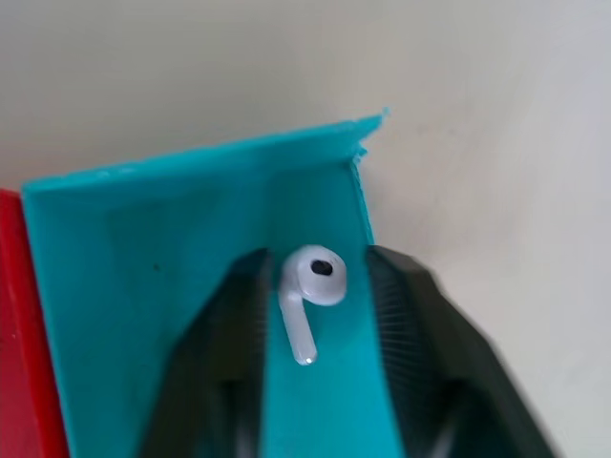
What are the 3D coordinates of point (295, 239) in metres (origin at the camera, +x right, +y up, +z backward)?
(-0.001, -0.002, -0.110)

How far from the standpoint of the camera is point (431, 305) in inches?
2.74

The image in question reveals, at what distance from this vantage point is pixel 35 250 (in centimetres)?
8.4

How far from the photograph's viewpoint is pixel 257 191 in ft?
0.359

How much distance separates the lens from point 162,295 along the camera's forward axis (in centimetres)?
10.6

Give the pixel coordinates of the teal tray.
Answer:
(123, 276)

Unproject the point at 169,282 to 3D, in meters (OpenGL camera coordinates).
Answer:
(-0.037, -0.015, -0.107)

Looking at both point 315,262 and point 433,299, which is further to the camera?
point 315,262

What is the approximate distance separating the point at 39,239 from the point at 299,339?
7.1cm

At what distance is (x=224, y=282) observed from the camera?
7.7 centimetres

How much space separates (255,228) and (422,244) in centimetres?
5.9

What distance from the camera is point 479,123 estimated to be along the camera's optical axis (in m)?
0.135

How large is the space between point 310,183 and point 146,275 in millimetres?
54

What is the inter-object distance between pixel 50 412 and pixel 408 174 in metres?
0.122

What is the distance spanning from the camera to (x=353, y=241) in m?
0.117

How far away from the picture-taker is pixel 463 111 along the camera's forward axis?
135 mm

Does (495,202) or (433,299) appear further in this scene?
(495,202)
